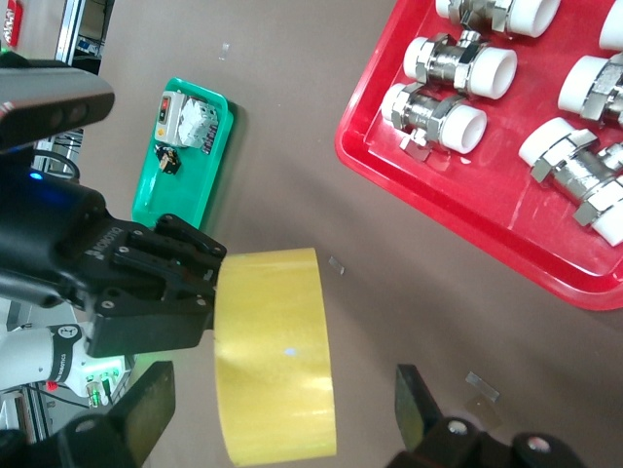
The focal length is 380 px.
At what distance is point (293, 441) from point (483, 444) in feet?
0.307

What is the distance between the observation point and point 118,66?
1065 millimetres

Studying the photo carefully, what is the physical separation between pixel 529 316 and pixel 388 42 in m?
0.316

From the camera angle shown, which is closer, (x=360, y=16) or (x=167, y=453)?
(x=360, y=16)

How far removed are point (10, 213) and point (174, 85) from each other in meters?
0.642

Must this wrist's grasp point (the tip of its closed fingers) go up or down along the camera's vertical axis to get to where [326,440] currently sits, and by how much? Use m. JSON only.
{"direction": "down", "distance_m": 0.033}

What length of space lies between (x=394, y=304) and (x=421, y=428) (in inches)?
12.28

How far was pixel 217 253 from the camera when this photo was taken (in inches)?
10.39

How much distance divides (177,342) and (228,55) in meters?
0.619

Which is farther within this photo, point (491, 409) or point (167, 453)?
point (167, 453)

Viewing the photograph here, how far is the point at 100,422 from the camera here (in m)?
0.108

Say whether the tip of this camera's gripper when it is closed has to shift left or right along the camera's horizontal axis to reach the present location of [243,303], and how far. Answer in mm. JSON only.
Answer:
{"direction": "left", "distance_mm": 22}

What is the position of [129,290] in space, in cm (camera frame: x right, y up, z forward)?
(-10.1, -3.0, 20.7)

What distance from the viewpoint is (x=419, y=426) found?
116 mm

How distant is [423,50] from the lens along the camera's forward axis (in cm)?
36.4

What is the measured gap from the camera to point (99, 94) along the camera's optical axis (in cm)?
20.0

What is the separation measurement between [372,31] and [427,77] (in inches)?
5.80

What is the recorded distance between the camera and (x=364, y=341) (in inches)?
17.47

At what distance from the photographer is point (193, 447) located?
0.669m

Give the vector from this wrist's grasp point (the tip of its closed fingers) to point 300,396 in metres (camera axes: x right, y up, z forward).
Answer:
(0.005, -0.010, 0.000)

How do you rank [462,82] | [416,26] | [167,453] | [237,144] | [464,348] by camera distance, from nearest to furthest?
[462,82], [464,348], [416,26], [237,144], [167,453]

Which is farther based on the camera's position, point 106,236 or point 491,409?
point 491,409

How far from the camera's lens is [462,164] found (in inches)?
14.73

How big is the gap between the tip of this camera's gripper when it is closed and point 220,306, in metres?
0.044

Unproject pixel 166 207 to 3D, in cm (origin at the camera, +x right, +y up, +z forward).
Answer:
(-30.9, 6.0, 79.1)

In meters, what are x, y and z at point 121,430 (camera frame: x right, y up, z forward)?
(-0.058, -0.058, 0.112)

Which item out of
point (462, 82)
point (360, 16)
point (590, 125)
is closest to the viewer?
point (590, 125)
